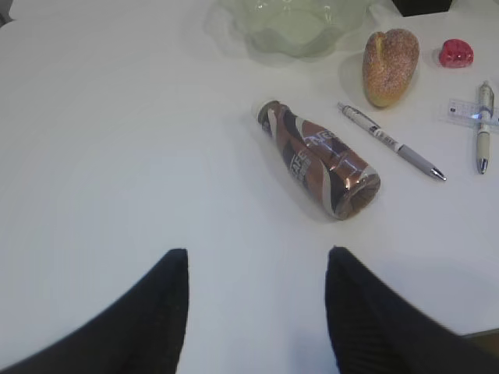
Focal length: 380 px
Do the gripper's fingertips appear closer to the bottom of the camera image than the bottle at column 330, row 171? Yes.
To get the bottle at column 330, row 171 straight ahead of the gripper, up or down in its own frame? Go down.
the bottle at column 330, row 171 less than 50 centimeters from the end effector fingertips Yes
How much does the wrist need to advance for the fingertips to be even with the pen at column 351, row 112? Still 347 millimeters.
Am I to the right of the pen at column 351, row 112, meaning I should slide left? No
